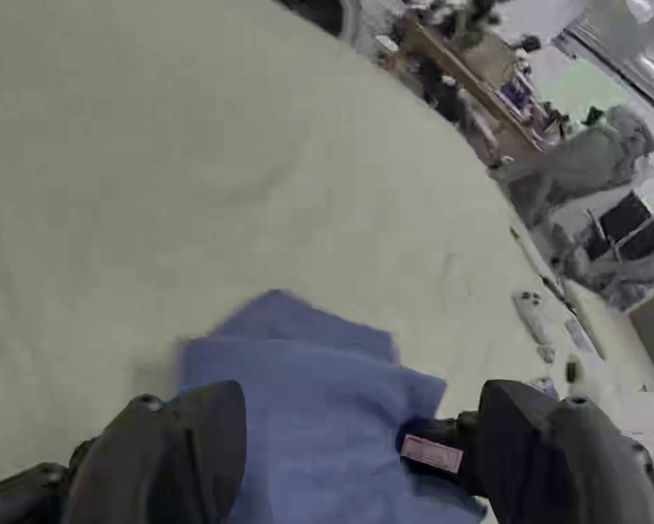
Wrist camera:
Kindly provide the distance between pixel (272, 364) and pixel (352, 515). (Unit: inches)
Answer:
approximately 4.0 inches
Which is nearest the camera out of pixel (302, 213) and pixel (127, 398)?
Answer:
pixel (127, 398)
Check whether pixel (272, 364) lies at a greater depth than pixel (536, 25).
Answer:
no
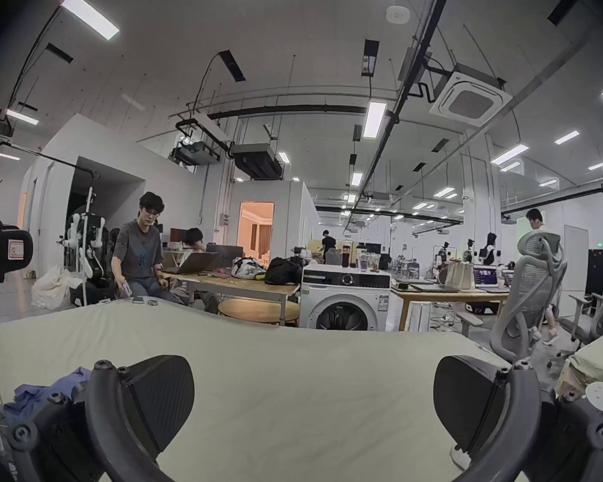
Kindly provide the distance between pixel (219, 331) and pixel (311, 422). (Unit: inches)
Answer:
approximately 25.5 inches
Which is nearest the camera out of pixel (371, 392) and pixel (311, 422)?
Answer:
pixel (311, 422)
Check whether pixel (341, 297) lies at a greater depth than pixel (390, 168).
Answer:
no
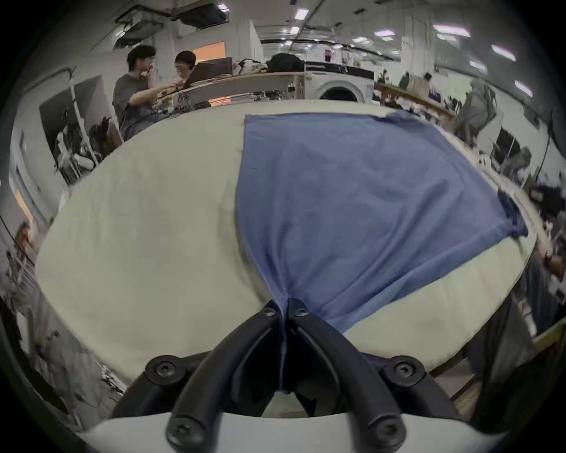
Kindly provide the distance between pixel (179, 117) and pixel (166, 131). (Unit: inches)
Answer:
approximately 14.9 inches
Which is nearest the camera out of pixel (166, 131) and pixel (140, 175)?
Answer:
pixel (140, 175)
Check whether pixel (320, 145) lies at a greater depth than pixel (179, 117).
Answer:
no
